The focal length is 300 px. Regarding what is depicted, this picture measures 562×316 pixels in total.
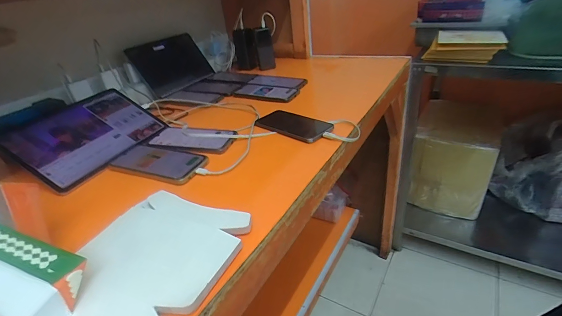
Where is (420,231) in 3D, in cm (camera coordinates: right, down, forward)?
(56.4, 29.9, 122.5)

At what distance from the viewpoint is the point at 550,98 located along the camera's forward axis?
1137 millimetres

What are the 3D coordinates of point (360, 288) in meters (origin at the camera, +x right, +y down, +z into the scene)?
(0.312, 0.514, 1.191)

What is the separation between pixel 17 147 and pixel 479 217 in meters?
1.412

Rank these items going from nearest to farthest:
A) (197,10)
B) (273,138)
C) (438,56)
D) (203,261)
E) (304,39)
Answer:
(203,261)
(273,138)
(438,56)
(197,10)
(304,39)

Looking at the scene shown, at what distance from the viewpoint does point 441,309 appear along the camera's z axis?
3.521 ft

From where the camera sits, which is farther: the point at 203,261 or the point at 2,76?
the point at 2,76

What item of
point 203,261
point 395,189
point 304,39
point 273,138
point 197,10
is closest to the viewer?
point 203,261

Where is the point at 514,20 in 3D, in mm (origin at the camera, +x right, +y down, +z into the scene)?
(660, -389, 858)

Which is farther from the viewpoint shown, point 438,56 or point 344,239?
point 344,239

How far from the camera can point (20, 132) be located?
520mm

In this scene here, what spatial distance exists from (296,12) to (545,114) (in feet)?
3.311

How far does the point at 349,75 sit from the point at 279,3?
0.312m

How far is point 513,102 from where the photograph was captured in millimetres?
1208

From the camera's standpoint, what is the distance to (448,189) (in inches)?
47.45

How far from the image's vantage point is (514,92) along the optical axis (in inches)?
46.18

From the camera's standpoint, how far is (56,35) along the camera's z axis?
66.9 cm

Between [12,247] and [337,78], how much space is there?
0.896 m

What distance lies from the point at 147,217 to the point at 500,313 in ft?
3.859

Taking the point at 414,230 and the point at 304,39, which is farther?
the point at 414,230

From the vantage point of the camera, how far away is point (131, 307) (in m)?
0.290

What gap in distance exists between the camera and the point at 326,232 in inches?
48.49

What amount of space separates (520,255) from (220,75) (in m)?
1.203
